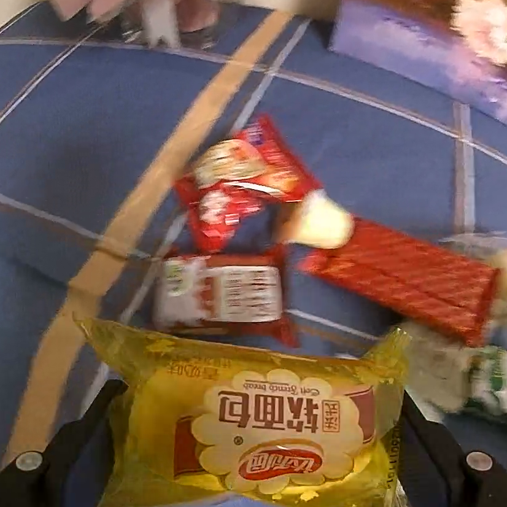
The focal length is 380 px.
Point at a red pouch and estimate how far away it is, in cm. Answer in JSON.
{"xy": [205, 294], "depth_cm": 20.3}
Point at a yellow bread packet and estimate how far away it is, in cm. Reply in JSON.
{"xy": [208, 420], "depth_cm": 8.3}
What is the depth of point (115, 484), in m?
0.09
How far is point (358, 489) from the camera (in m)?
0.09
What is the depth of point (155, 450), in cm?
8.4
